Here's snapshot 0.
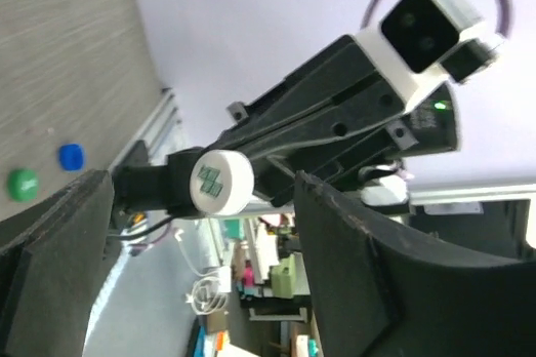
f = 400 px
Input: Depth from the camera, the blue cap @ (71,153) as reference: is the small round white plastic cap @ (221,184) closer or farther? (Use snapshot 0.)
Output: Closer.
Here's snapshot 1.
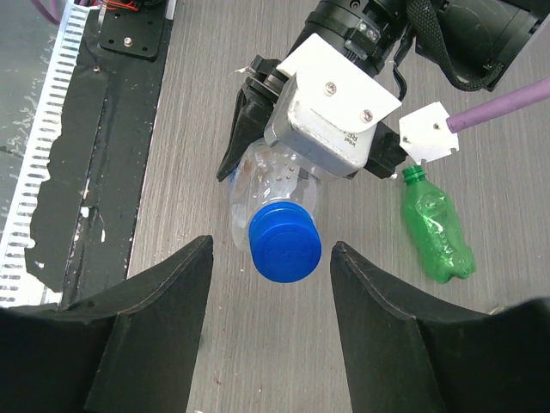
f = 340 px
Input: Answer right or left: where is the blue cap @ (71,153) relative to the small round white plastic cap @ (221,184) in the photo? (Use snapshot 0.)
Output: Left.
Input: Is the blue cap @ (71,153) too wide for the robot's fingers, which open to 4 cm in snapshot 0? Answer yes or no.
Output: No.
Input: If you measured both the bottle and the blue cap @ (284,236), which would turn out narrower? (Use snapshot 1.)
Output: The blue cap.
